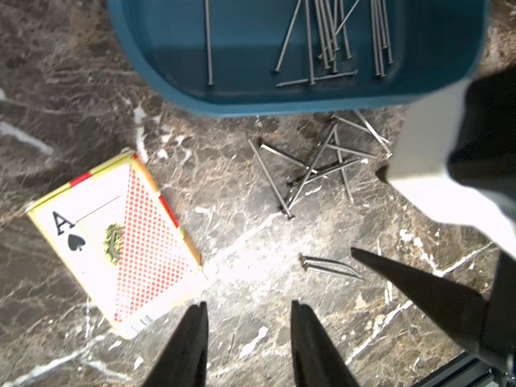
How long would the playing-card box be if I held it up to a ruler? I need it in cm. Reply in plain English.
10.1 cm end to end.
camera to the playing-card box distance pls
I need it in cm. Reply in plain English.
16.5 cm.
